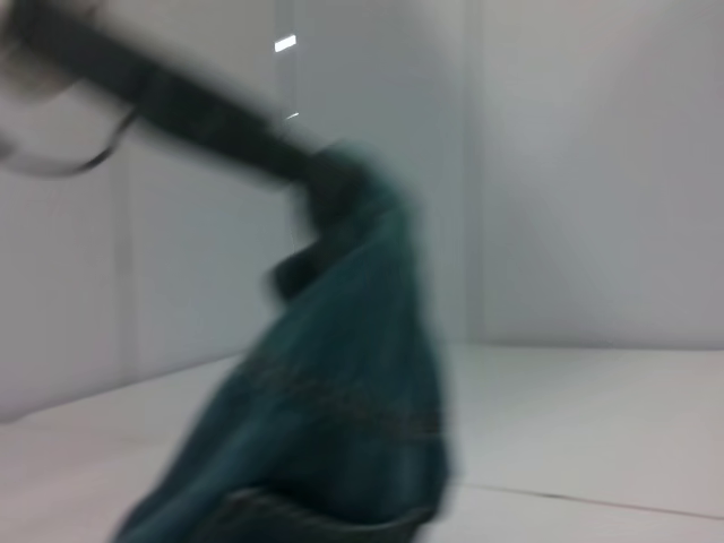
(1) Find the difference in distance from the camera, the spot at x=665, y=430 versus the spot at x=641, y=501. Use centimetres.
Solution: The spot at x=665, y=430 is 15.7 cm farther back.
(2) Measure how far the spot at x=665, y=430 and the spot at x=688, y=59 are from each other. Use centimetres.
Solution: About 50.5 cm.
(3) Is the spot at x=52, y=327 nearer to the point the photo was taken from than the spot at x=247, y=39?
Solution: Yes.
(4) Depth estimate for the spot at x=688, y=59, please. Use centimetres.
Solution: The camera is 88.1 cm from the spot at x=688, y=59.
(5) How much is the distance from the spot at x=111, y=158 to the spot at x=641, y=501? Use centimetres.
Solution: Close to 76.1 cm.
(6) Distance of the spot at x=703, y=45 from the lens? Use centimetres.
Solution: Approximately 87.0 cm.
